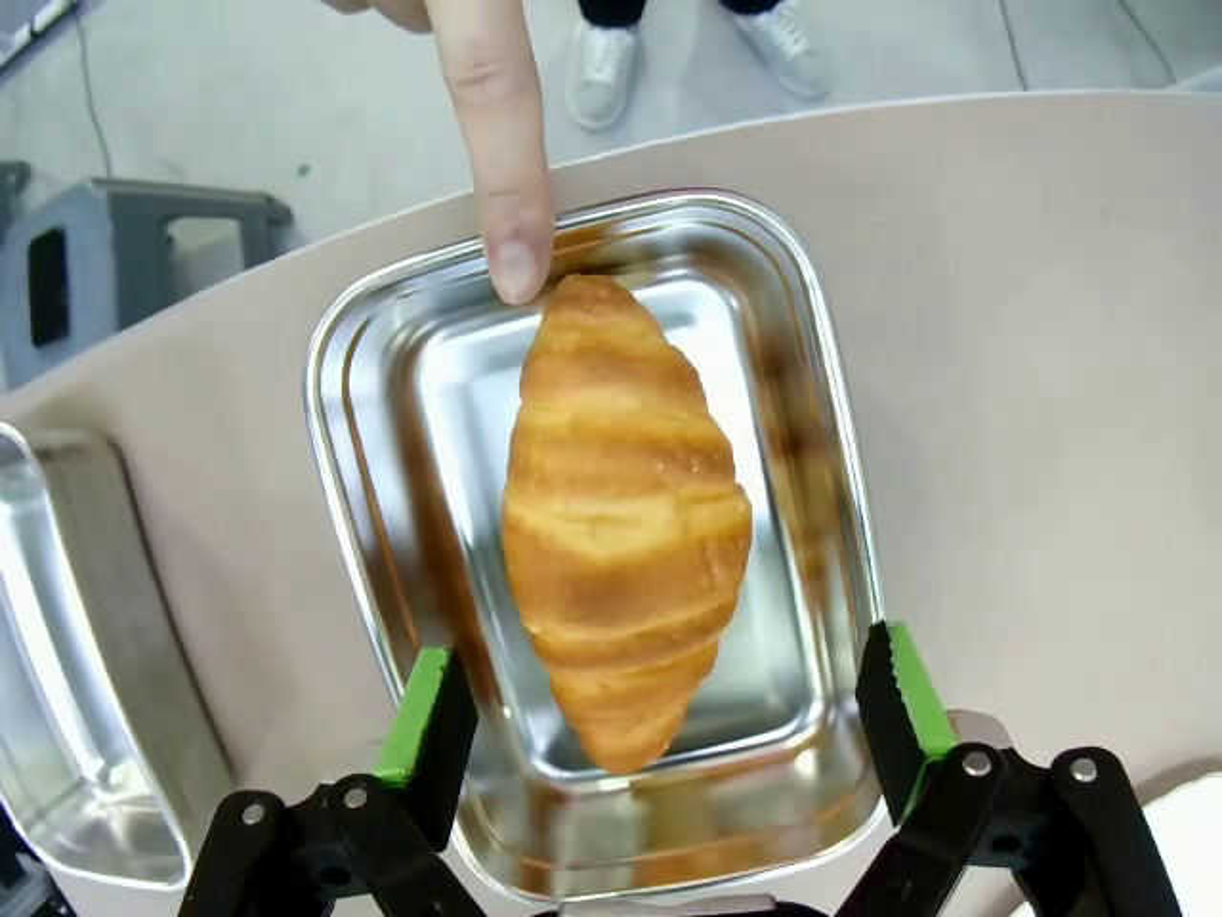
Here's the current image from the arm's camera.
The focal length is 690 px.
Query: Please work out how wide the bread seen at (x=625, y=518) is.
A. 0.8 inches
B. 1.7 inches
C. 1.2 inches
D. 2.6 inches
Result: D. 2.6 inches
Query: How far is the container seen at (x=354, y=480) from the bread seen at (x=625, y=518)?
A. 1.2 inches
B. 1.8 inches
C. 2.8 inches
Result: C. 2.8 inches
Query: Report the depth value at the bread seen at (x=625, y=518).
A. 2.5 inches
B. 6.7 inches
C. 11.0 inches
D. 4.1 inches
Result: B. 6.7 inches
